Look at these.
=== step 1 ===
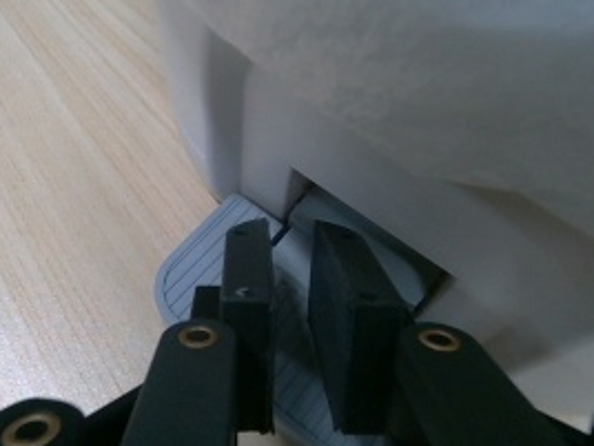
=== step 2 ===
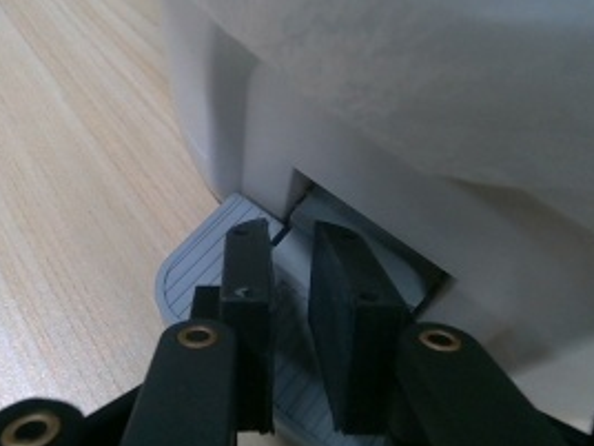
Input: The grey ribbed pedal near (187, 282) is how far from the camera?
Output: 10 cm.
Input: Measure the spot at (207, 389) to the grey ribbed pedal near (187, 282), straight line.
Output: 4 cm.
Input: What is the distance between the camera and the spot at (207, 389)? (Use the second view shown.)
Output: 6 cm.
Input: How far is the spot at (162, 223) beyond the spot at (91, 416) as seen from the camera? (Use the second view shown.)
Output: 7 cm.
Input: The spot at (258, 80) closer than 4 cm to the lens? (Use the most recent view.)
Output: No.
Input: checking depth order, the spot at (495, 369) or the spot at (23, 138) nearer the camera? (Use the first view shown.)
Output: The spot at (495, 369).
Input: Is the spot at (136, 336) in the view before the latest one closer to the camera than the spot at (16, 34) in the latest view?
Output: Yes.
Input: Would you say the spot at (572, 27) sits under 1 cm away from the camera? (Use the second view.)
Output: No.
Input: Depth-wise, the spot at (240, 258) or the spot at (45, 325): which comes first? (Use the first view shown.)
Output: The spot at (240, 258).
